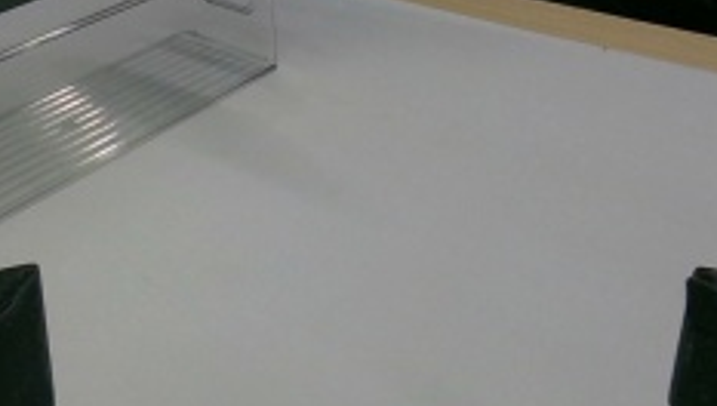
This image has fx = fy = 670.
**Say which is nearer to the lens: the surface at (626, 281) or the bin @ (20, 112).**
surface at (626, 281)

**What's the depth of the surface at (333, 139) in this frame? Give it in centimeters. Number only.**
34.9

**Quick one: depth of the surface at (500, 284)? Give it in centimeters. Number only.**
26.2

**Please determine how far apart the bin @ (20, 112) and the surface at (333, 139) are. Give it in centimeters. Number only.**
18.9

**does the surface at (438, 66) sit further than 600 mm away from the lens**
no

